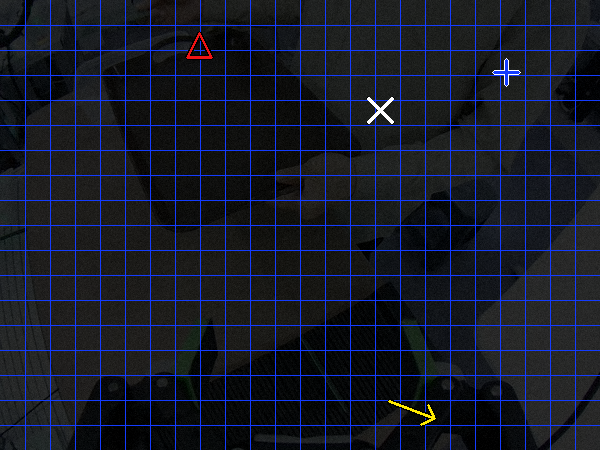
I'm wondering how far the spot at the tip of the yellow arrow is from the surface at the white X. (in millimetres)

477mm

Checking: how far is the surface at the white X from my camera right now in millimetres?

483mm

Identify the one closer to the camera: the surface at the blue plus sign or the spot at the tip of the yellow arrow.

the spot at the tip of the yellow arrow

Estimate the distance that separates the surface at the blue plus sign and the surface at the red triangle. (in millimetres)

545mm

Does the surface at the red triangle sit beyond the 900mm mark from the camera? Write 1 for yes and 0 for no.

0

